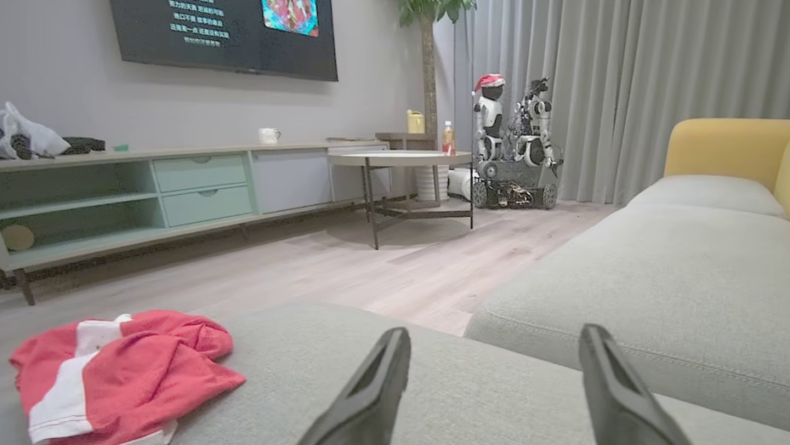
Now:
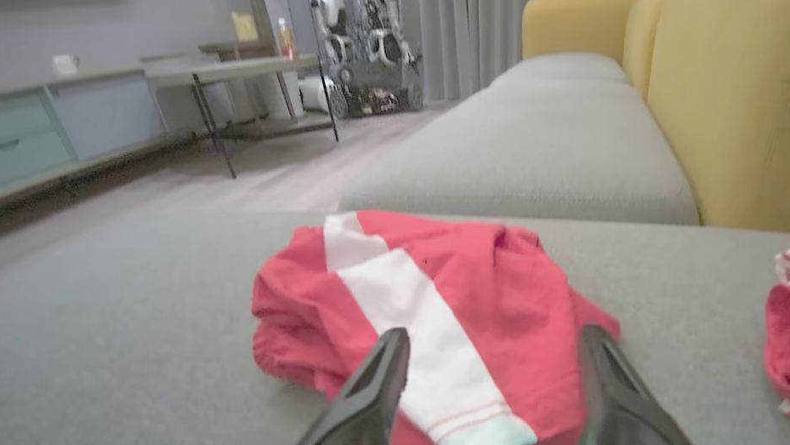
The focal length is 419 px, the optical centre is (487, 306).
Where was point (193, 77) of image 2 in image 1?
[365, 160]
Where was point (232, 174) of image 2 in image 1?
[376, 245]
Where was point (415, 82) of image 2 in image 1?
[552, 183]
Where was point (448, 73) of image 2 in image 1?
[584, 178]
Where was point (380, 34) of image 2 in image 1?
[529, 139]
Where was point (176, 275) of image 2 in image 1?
[305, 411]
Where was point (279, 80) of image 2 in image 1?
[433, 169]
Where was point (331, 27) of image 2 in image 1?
[486, 129]
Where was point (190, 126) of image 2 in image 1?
[352, 198]
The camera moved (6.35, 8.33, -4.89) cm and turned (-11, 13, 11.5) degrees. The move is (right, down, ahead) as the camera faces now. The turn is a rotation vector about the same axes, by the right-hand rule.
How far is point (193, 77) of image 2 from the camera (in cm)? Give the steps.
Same point in image 1: (365, 160)
Lens distortion: too large to triangulate
Depth by eye ≈ 174.9 cm
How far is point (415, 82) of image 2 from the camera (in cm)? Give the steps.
Same point in image 1: (552, 183)
Lens distortion: small
Corrected for the turn = (552, 183) rotated by (11, -13, -11.5) degrees = (422, 88)
Disparity in x = 422 − 415 = 7 px, too small to triangulate
Depth by eye ≈ 318.7 cm
